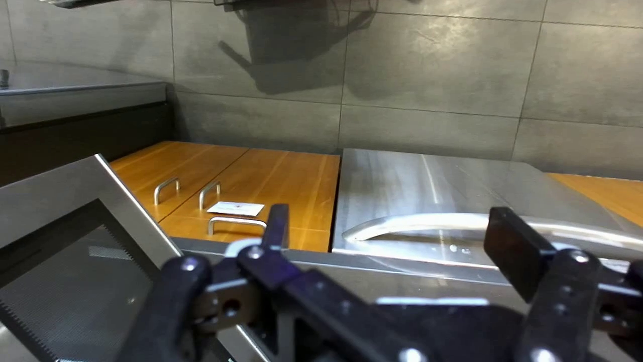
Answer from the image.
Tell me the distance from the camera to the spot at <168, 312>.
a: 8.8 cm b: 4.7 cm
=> a
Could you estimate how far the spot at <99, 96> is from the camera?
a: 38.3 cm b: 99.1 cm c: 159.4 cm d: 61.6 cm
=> b
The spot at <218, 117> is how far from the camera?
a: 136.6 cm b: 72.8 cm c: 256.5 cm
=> a
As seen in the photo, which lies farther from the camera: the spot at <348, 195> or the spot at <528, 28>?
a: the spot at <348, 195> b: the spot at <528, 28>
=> b
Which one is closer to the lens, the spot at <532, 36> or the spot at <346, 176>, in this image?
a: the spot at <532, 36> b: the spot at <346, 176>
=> b
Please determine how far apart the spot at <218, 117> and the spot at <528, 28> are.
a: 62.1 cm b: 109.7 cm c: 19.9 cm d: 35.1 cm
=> b
